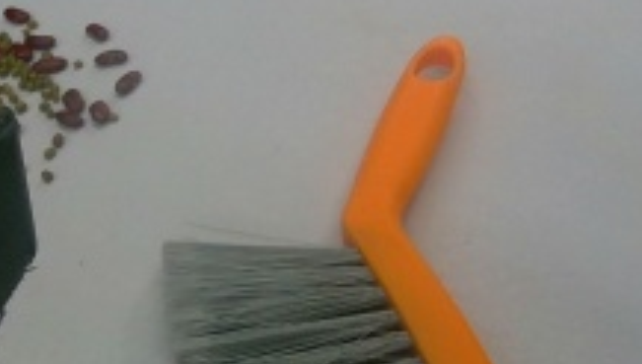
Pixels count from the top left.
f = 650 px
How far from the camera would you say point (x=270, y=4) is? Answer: 324 millimetres
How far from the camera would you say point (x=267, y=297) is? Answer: 196 millimetres
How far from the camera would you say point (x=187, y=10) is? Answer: 324 millimetres
